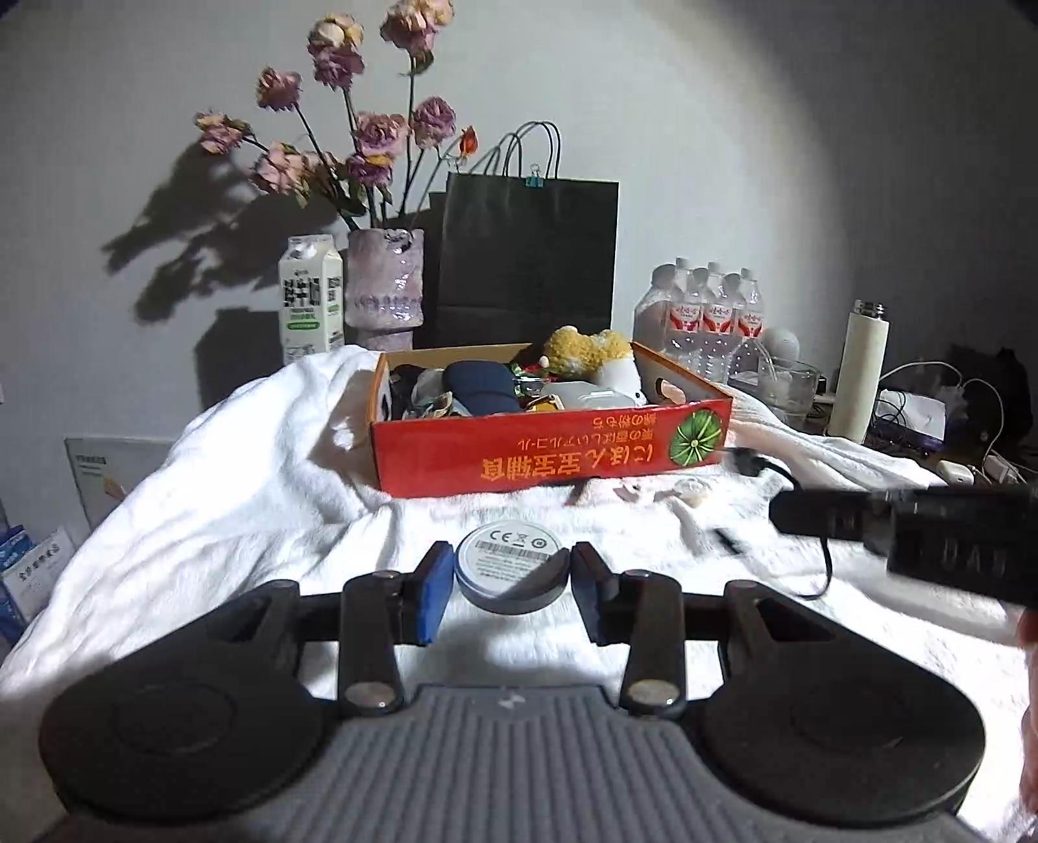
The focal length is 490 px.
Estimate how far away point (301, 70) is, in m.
0.60
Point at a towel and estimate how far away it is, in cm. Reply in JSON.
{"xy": [265, 490], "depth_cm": 38.1}
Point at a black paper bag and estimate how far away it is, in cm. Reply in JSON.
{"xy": [527, 259], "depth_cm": 65.8}
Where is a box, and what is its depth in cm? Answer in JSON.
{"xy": [311, 264], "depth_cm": 58.3}
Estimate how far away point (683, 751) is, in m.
0.05
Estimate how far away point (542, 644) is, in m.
0.24
